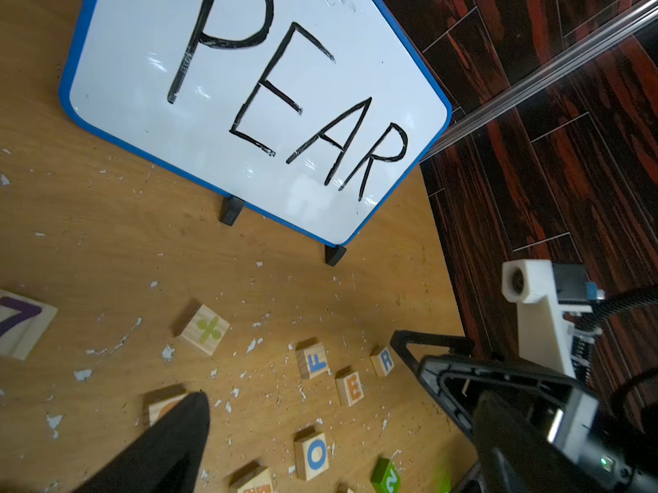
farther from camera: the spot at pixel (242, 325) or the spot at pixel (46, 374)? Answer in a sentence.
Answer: Of the spot at pixel (242, 325) and the spot at pixel (46, 374), the more remote from the camera is the spot at pixel (242, 325).
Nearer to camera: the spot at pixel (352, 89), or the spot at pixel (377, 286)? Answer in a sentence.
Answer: The nearer to the camera, of the spot at pixel (352, 89) and the spot at pixel (377, 286), is the spot at pixel (352, 89).
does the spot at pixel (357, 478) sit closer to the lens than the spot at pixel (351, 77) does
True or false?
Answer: False
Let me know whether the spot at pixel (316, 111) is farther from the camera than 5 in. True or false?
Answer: True
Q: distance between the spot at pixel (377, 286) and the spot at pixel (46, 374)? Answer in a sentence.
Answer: The straight-line distance between the spot at pixel (377, 286) and the spot at pixel (46, 374) is 15.8 in.
